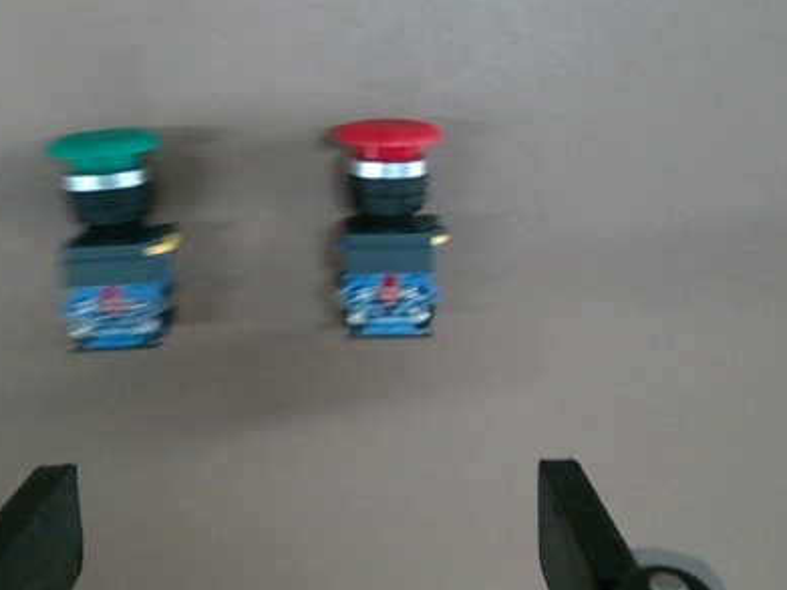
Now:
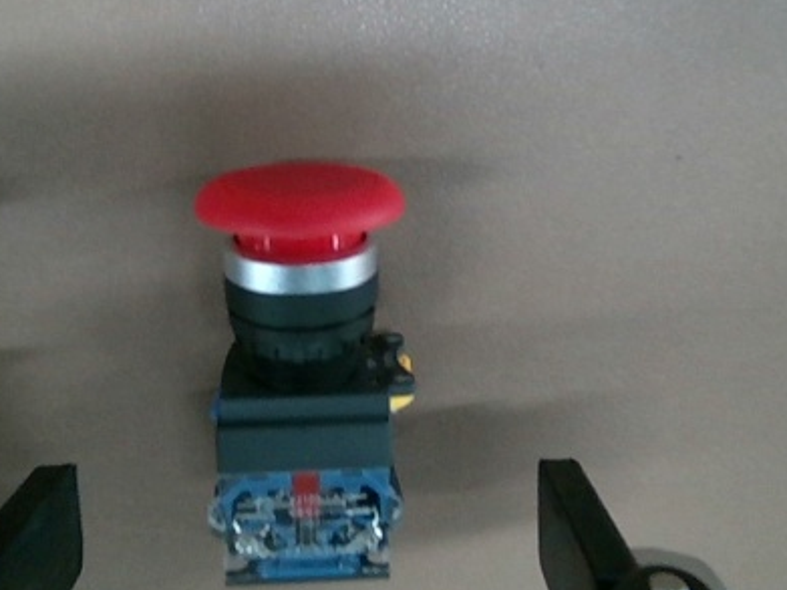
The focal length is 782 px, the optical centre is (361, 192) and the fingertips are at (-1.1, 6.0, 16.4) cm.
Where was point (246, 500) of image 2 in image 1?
[359, 289]
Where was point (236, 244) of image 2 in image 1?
[352, 154]
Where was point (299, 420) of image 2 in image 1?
[386, 246]
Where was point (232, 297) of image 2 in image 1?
[350, 181]
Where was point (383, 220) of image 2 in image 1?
[429, 142]
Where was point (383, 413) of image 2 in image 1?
[430, 245]
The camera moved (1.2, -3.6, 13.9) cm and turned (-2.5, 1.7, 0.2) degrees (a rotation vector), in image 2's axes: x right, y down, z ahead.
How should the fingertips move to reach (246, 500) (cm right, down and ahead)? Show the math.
Match in image 1: (359, 289)
Lens distortion: small
Without the rotation = (359, 289) rotated by (2.5, -1.7, -0.2) degrees = (336, 255)
Shift in y = 255 − 500 = -245 px
Pixels from centre = 255 − 192 = 63 px
Depth = (focal length × move down − pixels from centre × move ahead) / shift = (782 × (-3.6) − 63 × 13.9) / (-245) = (-2815.2 − 875.7) / (-245) = -3690.9 / (-245) = 15.1 cm
Right of the camera = (x − centre x) × depth / focal length = (246 − 361) × 15.1 / 782 = -2.2 cm
Down from the camera = (y − centre y) × depth / focal length = (500 − 192) × 15.1 / 782 = 5.9 cm
Offset = (right, down, depth) − fingertips = (-2.2, 5.9, 15.1) − (-1.1, 6.0, 16.4) = (-1.1, -0.1, -1.3) cm
Would the fingertips close on that exact spot? yes
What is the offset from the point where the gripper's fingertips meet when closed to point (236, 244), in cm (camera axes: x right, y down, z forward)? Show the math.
Match in image 1: (352, 154)
Lens distortion: small
Without the rotation = (352, 154) rotated by (2.5, -1.7, -0.2) degrees = (329, 120)
Shift in y = 120 − 244 = -124 px
Pixels from centre = 120 − 192 = -72 px
Depth = (focal length × move down − pixels from centre × move ahead) / shift = (782 × (-3.6) − (-72) × 13.9) / (-124) = (-2815.2 − (-1000.8)) / (-124) = -1814.4 / (-124) = 14.6 cm
Right of the camera = (x − centre x) × depth / focal length = (236 − 361) × 14.6 / 782 = -2.3 cm
Down from the camera = (y − centre y) × depth / focal length = (244 − 192) × 14.6 / 782 = 1.0 cm
Offset = (right, down, depth) − fingertips = (-2.3, 1.0, 14.6) − (-1.1, 6.0, 16.4) = (-1.2, -5.0, -1.8) cm
Would the fingertips close on that exact spot? no
